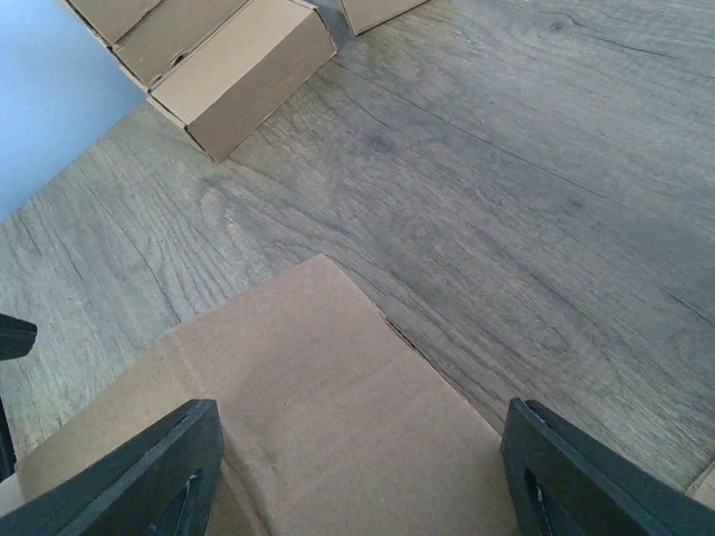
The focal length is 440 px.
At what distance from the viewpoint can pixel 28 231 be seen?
1.702 feet

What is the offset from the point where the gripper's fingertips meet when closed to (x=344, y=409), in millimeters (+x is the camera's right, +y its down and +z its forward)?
(-4, -1, 7)

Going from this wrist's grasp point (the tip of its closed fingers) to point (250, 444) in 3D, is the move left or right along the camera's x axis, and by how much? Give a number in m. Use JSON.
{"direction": "left", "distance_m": 0.025}

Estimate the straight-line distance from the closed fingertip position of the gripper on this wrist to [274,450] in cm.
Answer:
2.0

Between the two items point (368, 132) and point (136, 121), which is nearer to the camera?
point (368, 132)

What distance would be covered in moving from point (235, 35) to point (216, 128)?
0.366ft

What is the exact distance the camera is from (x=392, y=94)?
0.421 meters

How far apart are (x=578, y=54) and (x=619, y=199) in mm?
151

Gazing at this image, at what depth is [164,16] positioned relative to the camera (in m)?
0.440

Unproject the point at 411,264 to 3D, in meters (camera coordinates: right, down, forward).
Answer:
(0.043, -0.003, 0.333)

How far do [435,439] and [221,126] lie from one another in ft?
1.359

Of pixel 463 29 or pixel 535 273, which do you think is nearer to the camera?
pixel 535 273

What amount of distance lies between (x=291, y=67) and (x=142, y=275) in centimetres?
25.9

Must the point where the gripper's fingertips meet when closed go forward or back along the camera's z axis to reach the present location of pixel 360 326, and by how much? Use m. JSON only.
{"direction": "forward", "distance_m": 0.024}

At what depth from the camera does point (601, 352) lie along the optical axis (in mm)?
264

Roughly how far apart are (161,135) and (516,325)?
45.2cm

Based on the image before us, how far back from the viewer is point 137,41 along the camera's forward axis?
43.8 cm

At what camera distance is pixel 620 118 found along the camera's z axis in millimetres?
330

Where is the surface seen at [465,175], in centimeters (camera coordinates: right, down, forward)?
(8.9, -7.5, 35.3)

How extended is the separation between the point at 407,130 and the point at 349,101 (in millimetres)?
80

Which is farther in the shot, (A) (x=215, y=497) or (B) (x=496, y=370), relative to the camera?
(B) (x=496, y=370)

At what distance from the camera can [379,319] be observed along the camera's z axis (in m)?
0.121

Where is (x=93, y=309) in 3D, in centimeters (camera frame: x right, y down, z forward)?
(-25.7, 4.1, 42.4)

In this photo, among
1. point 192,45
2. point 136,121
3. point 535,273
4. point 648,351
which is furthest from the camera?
point 136,121

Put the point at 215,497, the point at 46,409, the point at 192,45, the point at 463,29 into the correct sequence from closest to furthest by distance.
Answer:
the point at 215,497, the point at 46,409, the point at 463,29, the point at 192,45

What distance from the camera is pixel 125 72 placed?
468 mm

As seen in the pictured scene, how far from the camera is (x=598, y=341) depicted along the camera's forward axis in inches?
10.54
